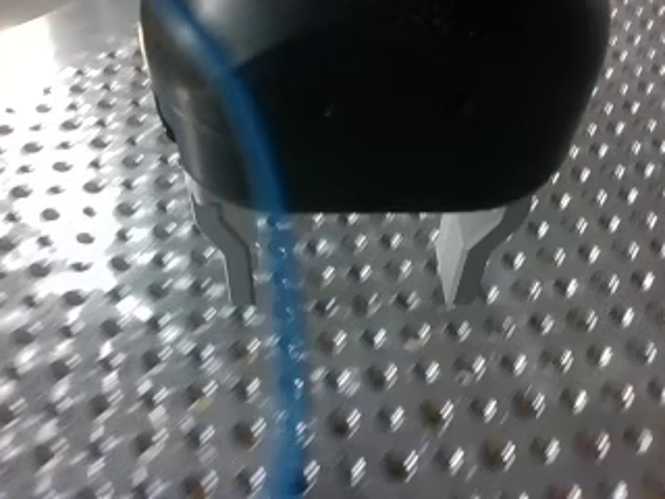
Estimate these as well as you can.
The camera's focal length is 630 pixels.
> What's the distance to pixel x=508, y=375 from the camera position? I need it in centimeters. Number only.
20.0
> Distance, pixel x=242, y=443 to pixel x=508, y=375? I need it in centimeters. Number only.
8.5
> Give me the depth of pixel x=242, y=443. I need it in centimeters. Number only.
18.0
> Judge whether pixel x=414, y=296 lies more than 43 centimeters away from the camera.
no
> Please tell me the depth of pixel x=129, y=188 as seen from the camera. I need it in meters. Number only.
0.252
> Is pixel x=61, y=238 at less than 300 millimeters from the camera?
yes
